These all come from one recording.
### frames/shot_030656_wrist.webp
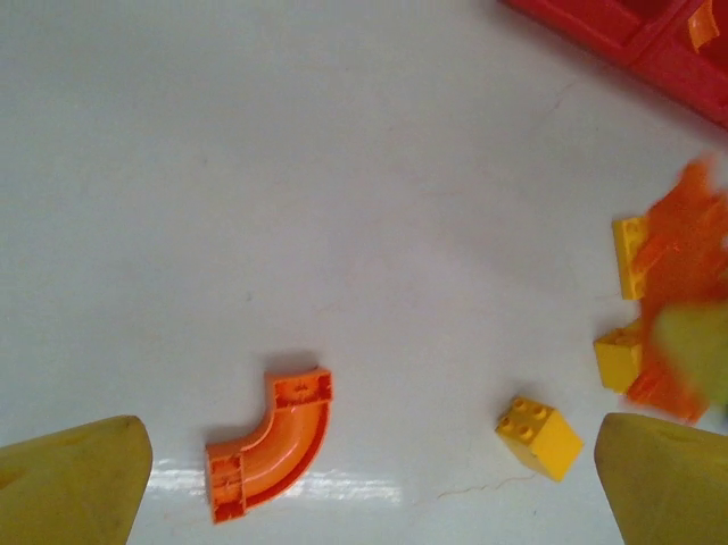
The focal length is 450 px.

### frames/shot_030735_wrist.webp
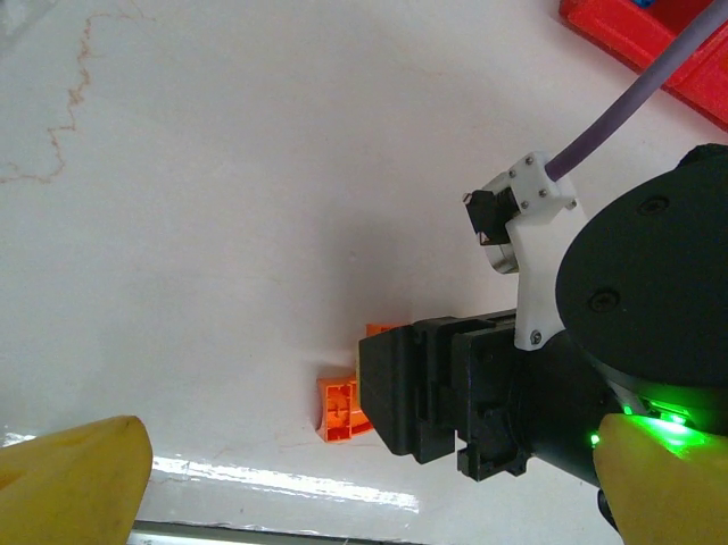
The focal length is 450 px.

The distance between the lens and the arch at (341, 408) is 9.8 inches.
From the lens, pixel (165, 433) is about 8.9 inches away.
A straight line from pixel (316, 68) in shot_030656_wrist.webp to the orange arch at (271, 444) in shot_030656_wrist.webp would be 8.0 inches long.
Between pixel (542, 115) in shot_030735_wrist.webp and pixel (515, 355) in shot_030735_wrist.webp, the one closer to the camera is pixel (515, 355) in shot_030735_wrist.webp.
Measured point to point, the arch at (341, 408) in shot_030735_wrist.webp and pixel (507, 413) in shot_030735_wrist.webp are 4.0 inches apart.
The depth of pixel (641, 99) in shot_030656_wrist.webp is 14.5 inches.
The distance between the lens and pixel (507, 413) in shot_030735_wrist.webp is 6.9 inches.
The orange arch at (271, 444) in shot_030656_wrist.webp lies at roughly 8.8 inches from the camera.
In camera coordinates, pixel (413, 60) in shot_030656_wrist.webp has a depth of 10.8 inches.
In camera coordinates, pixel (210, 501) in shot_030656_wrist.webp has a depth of 8.2 inches.
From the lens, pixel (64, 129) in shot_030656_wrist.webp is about 7.8 inches away.
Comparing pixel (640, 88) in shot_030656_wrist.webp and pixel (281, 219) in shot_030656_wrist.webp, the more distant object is pixel (640, 88) in shot_030656_wrist.webp.
